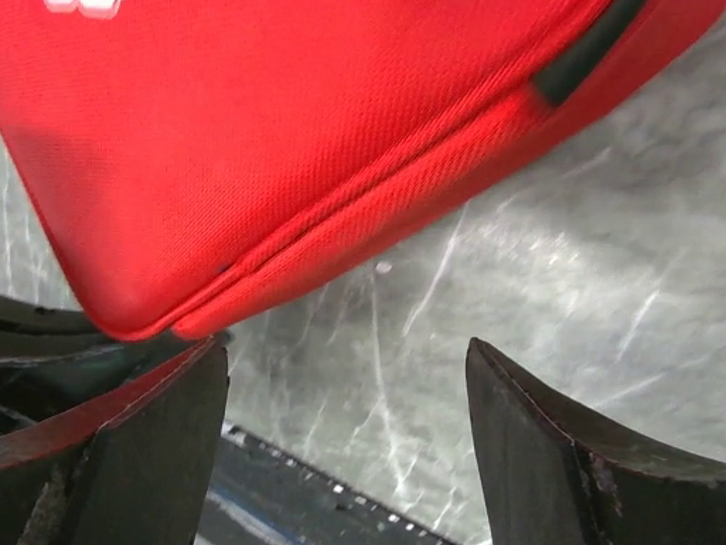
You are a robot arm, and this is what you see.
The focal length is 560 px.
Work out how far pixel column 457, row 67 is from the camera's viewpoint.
11.9 cm
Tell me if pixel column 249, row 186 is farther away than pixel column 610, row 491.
Yep
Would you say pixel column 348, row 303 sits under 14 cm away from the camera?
Nope
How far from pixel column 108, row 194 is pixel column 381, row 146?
11.8 cm
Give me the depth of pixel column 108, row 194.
20.3 cm
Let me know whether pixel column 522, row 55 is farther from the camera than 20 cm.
Nope
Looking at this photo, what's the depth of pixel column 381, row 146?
13.5 cm
